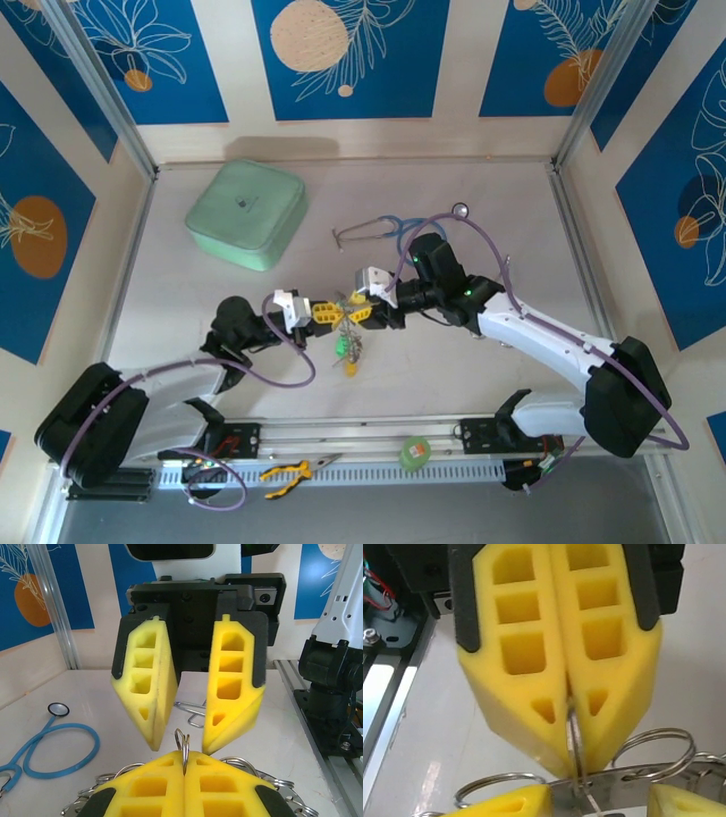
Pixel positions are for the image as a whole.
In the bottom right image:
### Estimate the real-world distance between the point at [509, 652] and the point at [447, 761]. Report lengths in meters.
Roughly 0.230 meters.

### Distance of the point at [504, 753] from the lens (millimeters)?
316 millimeters from the camera.

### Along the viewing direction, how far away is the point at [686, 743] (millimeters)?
About 311 millimeters from the camera.

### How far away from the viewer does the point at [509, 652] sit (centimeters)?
Maybe 10.3 centimeters.

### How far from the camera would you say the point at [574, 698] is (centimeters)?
9.7 centimeters or so.

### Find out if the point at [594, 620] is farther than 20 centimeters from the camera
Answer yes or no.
No.

